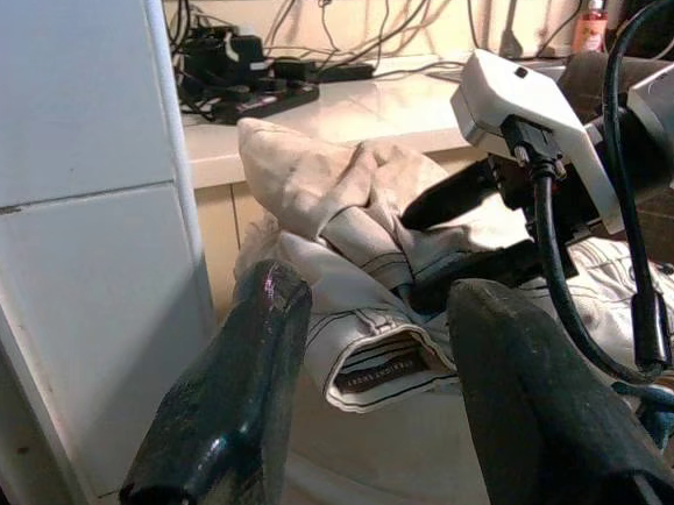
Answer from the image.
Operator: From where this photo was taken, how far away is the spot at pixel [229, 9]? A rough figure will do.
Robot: ~85 cm
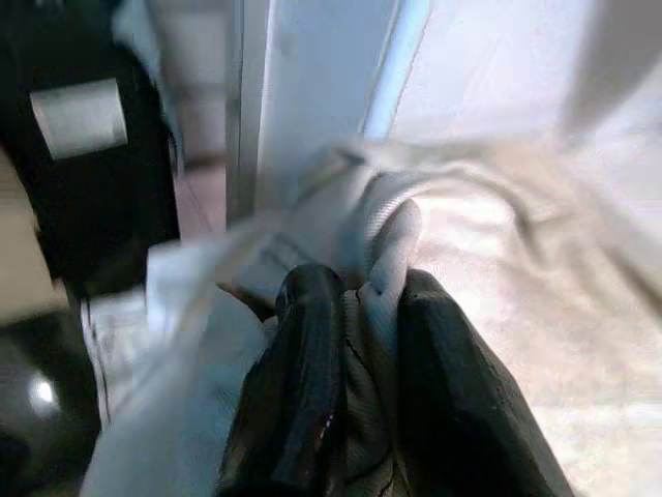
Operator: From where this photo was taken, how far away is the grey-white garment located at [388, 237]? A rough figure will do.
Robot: ~9 cm
